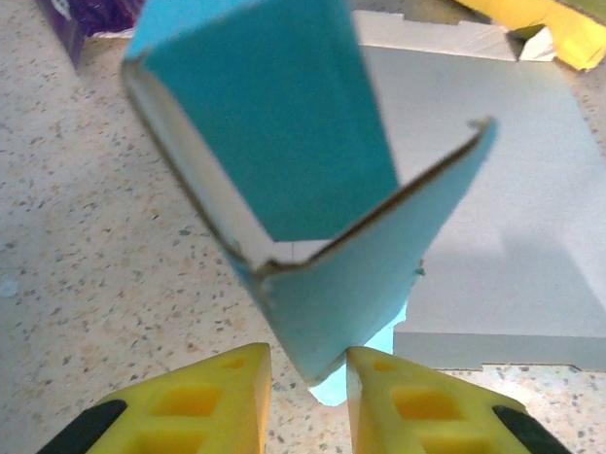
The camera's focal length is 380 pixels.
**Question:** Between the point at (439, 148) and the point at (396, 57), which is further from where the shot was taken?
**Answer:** That's the point at (396, 57).

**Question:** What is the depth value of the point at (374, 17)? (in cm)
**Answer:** Looks like 26.8 centimetres.

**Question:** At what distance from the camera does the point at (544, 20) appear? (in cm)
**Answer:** The camera is 26.0 centimetres from the point at (544, 20).

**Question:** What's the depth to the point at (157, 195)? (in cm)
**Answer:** Roughly 18.1 centimetres.

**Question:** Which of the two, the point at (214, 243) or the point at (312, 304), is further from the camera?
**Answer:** The point at (214, 243) is the more distant one.

